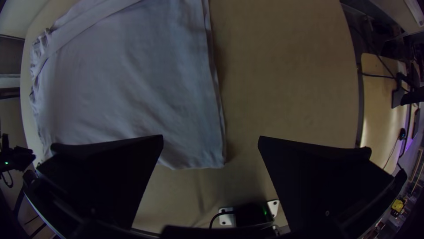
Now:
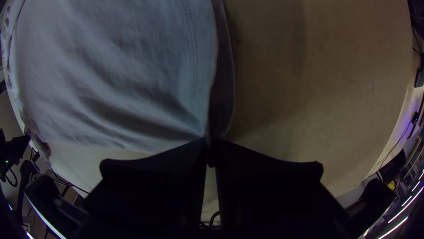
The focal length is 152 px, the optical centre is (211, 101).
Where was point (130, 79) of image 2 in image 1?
[176, 123]
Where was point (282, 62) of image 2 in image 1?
[246, 117]
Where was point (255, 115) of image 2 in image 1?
[235, 143]
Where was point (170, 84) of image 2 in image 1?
[196, 127]
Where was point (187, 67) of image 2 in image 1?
[205, 120]
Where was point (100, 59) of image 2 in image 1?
[160, 111]
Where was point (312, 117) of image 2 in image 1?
hidden
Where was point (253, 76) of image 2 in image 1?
[233, 124]
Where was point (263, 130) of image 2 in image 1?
[240, 151]
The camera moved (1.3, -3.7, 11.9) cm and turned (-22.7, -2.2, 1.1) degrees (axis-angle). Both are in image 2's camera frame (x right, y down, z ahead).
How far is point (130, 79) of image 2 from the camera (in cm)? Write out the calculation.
Match in image 1: (176, 123)
Lens distortion: too large to triangulate
Depth by eye ≈ 9.2 cm
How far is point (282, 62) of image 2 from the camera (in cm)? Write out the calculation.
Match in image 1: (246, 117)
Lens distortion: too large to triangulate
Depth by eye ≈ 8.8 cm
